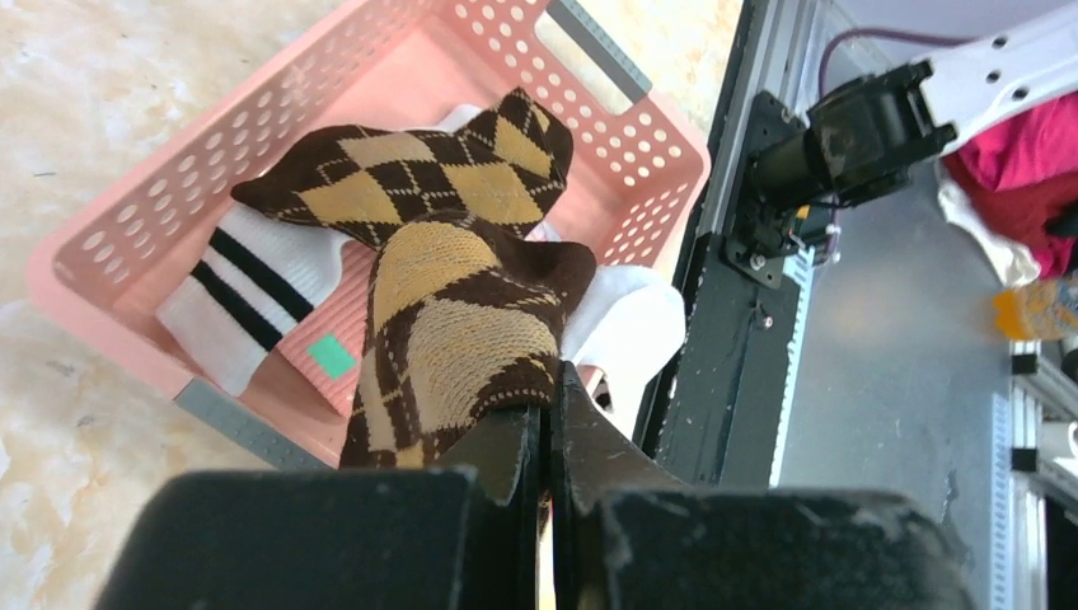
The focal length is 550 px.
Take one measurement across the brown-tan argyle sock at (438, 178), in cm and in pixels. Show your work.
Actual size ~ 16.6 cm
Opposite edges: (265, 214), (572, 152)
Size in pixels = sqrt((572 - 265)**2 + (214 - 152)**2) = 313 px
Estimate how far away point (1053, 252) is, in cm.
76.0
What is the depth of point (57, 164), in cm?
25.6
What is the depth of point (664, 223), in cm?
34.6
